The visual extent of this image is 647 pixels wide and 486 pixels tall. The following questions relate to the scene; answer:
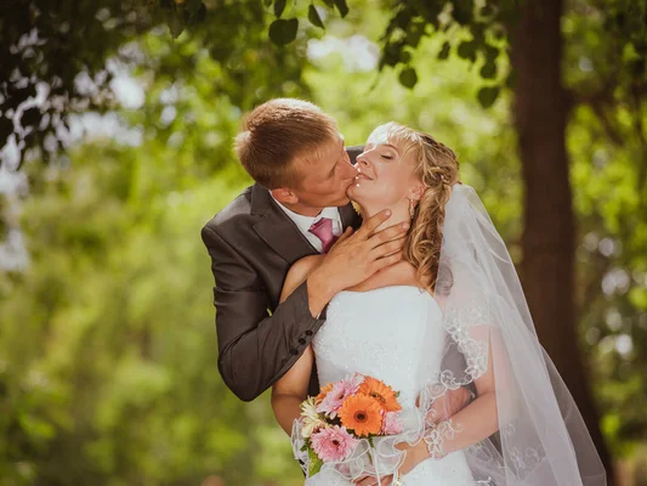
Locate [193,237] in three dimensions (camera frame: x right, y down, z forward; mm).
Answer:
(-3664, -154, 24264)

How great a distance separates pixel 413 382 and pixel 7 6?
2.81m

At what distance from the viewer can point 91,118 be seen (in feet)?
34.9

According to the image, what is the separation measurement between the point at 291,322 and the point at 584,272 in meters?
13.4

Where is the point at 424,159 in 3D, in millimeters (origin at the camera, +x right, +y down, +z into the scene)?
(419, -346, 3584)

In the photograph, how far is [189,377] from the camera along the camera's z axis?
81.2 ft

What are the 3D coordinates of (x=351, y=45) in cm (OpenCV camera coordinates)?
(41, -287, 1255)

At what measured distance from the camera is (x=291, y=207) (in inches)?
150

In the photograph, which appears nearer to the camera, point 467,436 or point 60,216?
point 467,436

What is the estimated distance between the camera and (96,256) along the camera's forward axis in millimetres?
12525

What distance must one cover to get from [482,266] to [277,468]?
23675 millimetres

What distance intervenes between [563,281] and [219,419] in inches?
746

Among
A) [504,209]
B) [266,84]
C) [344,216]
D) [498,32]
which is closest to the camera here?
[344,216]

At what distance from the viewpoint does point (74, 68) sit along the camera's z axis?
4597mm

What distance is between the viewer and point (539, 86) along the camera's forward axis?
294 inches

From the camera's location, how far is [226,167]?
10279mm

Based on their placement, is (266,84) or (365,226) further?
(266,84)

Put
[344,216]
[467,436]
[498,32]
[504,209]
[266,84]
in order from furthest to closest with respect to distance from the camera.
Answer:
1. [504,209]
2. [266,84]
3. [498,32]
4. [344,216]
5. [467,436]

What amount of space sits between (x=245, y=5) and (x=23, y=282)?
19.4ft

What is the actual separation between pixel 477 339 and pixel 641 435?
36.9 ft

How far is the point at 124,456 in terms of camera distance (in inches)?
909

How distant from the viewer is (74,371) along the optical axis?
20.5 metres
